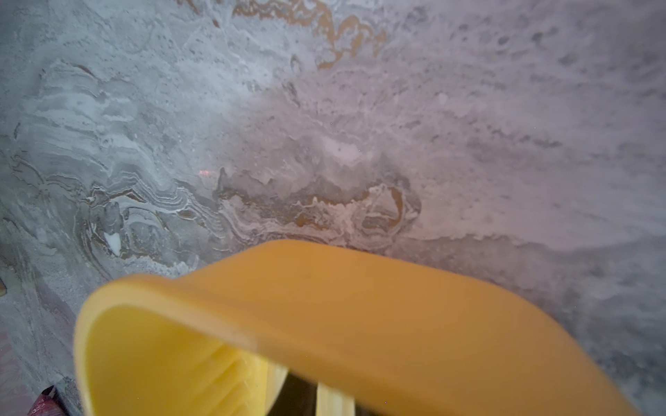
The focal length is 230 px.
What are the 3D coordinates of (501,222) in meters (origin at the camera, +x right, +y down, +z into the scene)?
(0.057, 0.006, 0.079)

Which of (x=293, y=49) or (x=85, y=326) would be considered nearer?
(x=85, y=326)

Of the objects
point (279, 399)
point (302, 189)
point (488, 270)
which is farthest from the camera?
point (302, 189)

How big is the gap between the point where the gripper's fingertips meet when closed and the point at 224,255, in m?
0.079

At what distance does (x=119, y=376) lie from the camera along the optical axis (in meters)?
0.079

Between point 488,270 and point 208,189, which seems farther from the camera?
point 208,189

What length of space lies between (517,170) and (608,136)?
2.2cm

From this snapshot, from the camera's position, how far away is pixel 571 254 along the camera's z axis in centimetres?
7.4

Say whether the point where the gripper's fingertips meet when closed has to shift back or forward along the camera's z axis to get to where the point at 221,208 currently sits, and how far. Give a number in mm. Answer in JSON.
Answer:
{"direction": "forward", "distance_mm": 34}

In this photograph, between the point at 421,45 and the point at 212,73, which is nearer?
the point at 421,45

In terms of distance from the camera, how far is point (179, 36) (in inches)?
4.63

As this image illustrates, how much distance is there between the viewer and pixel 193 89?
12.1 centimetres

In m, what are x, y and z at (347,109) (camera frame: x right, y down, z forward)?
(0.005, -0.035, 0.092)

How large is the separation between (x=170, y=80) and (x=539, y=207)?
173 mm

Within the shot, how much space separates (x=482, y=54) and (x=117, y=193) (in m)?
0.224

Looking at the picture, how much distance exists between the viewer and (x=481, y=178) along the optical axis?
7.9 cm

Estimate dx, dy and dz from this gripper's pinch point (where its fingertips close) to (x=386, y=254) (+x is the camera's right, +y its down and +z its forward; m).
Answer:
(0.022, -0.031, 0.001)

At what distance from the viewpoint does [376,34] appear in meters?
0.083

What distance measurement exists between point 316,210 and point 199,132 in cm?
7.6

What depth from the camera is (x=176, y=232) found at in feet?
0.487

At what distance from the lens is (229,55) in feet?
0.356

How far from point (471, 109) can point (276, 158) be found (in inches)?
3.13

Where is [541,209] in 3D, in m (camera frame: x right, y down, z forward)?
(0.066, 0.002, 0.075)

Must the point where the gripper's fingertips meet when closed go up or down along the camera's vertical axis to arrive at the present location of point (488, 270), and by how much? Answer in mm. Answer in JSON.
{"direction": "up", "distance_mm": 29}

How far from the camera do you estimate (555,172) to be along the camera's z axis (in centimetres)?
7.1

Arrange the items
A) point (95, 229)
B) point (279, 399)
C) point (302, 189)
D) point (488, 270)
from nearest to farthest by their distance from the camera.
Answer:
point (279, 399) → point (488, 270) → point (302, 189) → point (95, 229)
